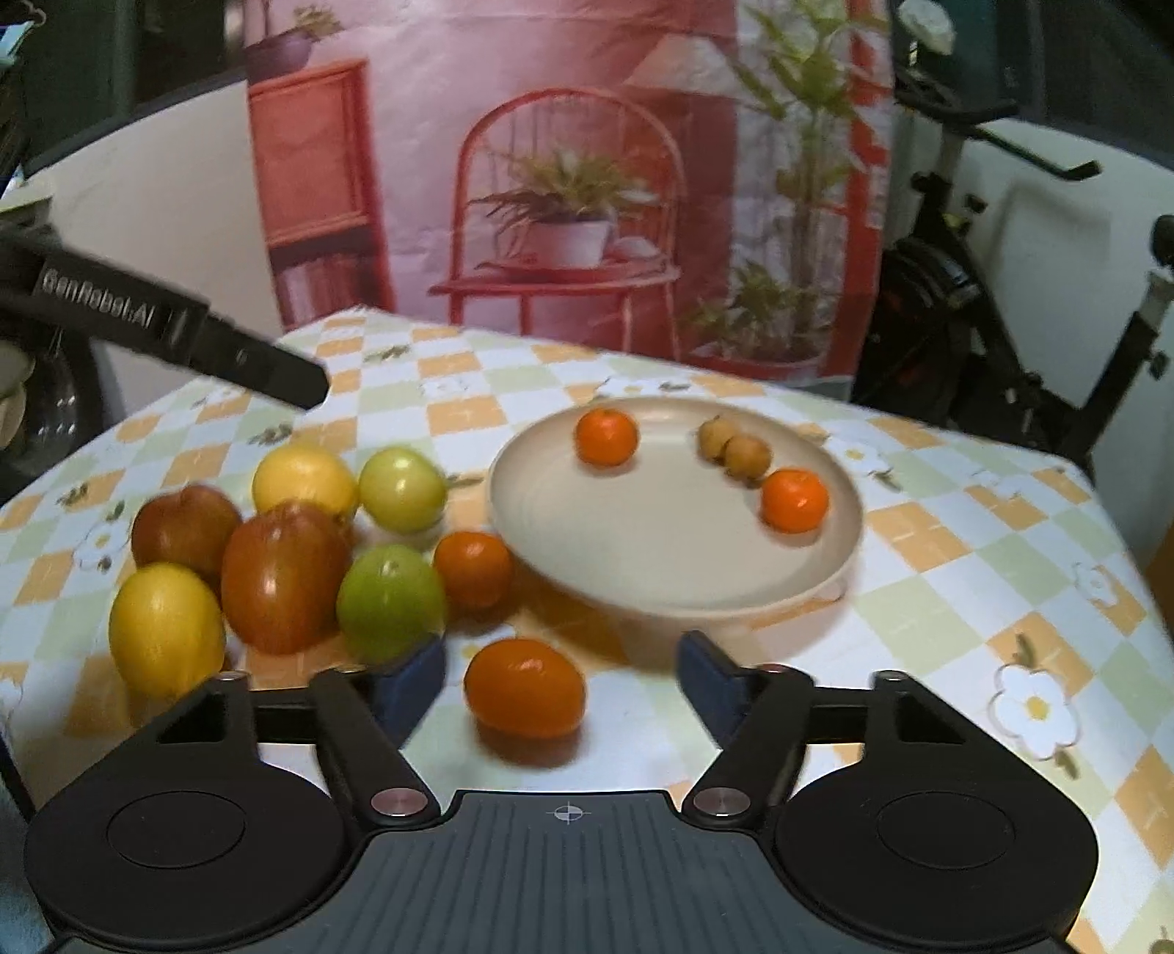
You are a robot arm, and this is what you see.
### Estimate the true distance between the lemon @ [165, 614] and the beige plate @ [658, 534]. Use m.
about 0.231 m

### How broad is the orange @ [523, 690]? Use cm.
about 4.2 cm

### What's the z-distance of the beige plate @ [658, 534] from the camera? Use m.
about 0.274 m

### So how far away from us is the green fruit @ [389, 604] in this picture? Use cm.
about 19.3 cm

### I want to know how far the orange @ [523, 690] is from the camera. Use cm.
about 17.3 cm

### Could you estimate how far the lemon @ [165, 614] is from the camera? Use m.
about 0.173 m

